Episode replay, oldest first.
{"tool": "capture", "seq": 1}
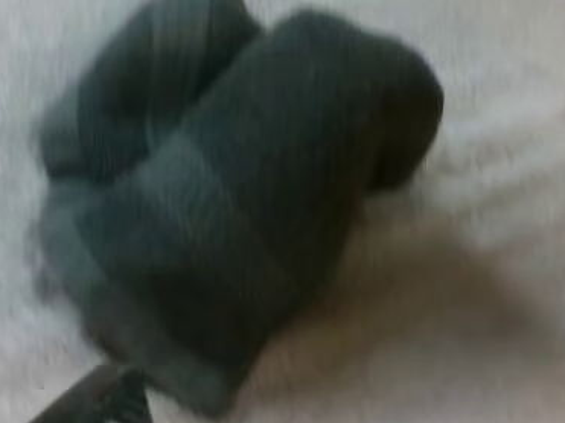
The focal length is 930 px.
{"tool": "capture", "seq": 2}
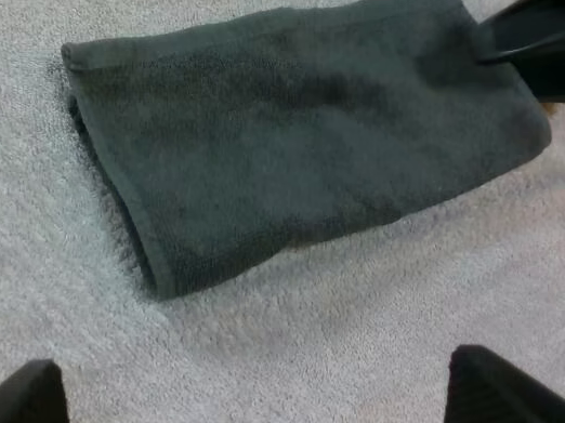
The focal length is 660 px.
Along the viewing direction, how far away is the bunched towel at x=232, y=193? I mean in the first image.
Around 34.8 centimetres.
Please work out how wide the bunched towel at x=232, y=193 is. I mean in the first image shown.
I'd say 14.1 centimetres.
